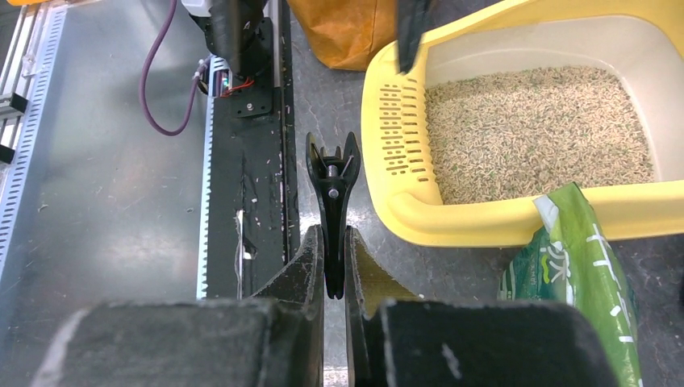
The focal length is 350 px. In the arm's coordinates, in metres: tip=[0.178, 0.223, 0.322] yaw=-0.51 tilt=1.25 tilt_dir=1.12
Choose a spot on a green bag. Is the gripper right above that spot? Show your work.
Green bag: at (566, 270)
Going straight down, the gripper lands at: (376, 293)
Offset right in the image: about 0.146 m
Offset up in the image: about -0.001 m
Image right, in the arm's axes = (cos(yaw), sin(yaw)) = (cos(-0.51), sin(-0.51)) = (0.873, -0.488)
Image up, in the arm's axes = (-sin(yaw), cos(yaw)) = (0.488, 0.873)
Move = offset right * image right + offset up * image up = 0.146 * (0.873, -0.488) + (-0.001) * (0.488, 0.873) = (0.127, -0.072) m
New position = tip + move = (0.178, 0.223) + (0.127, -0.072) = (0.305, 0.151) m
Distance to move = sqrt(0.127^2 + (-0.072)^2) = 0.146 m
Lined up (within 0.02 m)? 0.146 >= 0.02, so no
